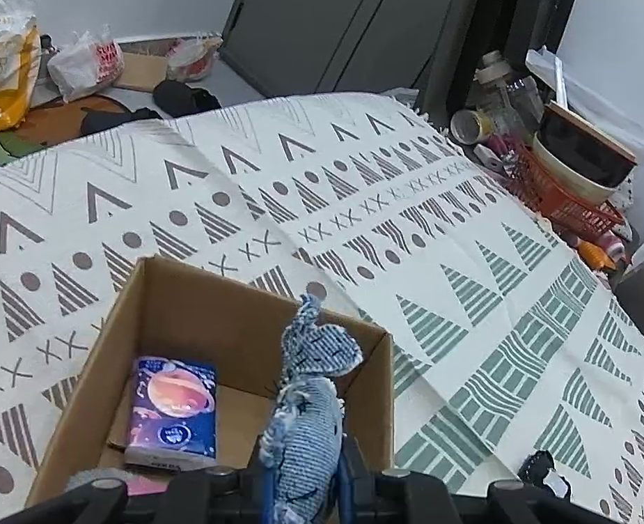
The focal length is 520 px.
<question>At what distance from the camera does the spot at (266, 189) appear?
(a) 492 millimetres
(b) 866 millimetres
(c) 279 millimetres</question>
<answer>(a) 492 millimetres</answer>
<question>Please tell me the depth of the spot at (528, 431) as seen from the camera.
(a) 963 millimetres
(b) 612 millimetres
(c) 389 millimetres</question>
<answer>(c) 389 millimetres</answer>
<question>Can you tell how far the spot at (622, 458) is from the camera?
(a) 243 millimetres
(b) 139 millimetres
(c) 424 millimetres</question>
<answer>(c) 424 millimetres</answer>
<question>Distance from the spot at (622, 458) to the spot at (528, 431)?
(a) 96 millimetres
(b) 44 millimetres
(c) 65 millimetres
(d) 142 millimetres</question>
<answer>(d) 142 millimetres</answer>
